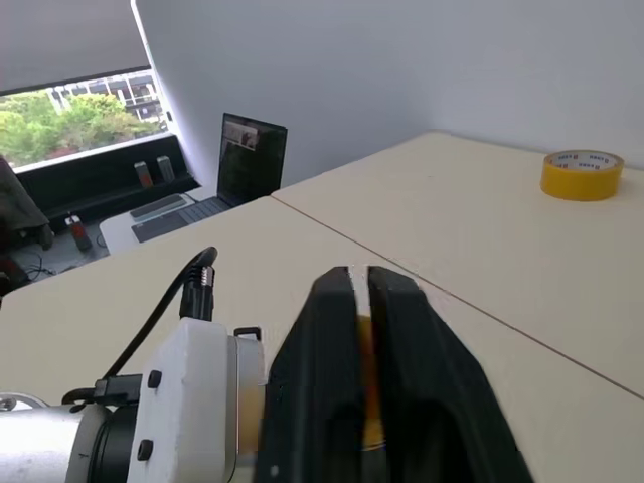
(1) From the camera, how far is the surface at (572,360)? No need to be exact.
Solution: Roughly 12 in from the viewpoint.
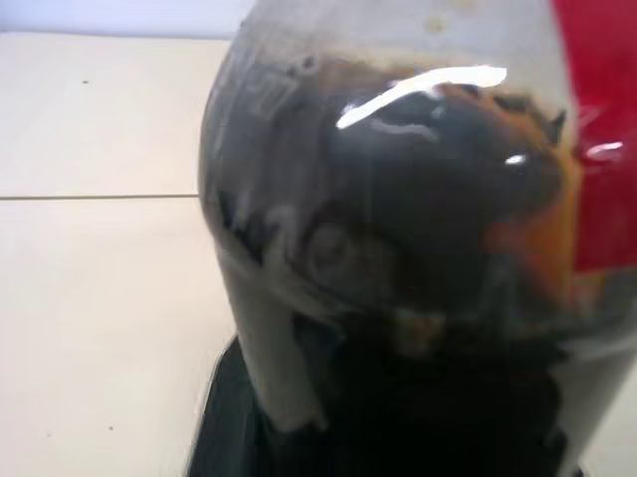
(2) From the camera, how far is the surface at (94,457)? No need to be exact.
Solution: Roughly 5 in from the viewpoint.
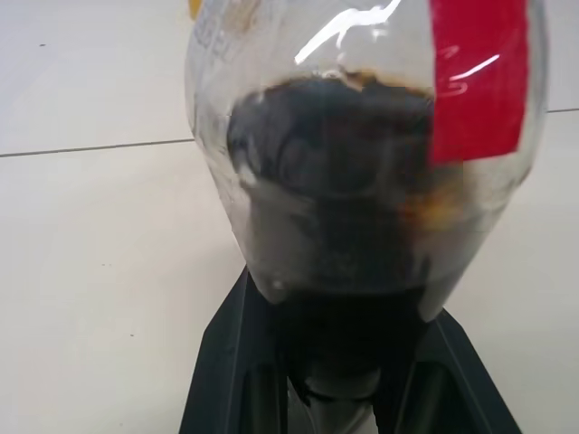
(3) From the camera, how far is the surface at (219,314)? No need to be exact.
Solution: Roughly 3 in from the viewpoint.
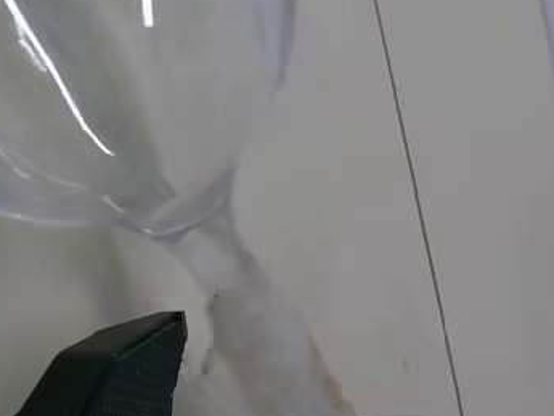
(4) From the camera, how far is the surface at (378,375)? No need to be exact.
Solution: Roughly 9 in from the viewpoint.
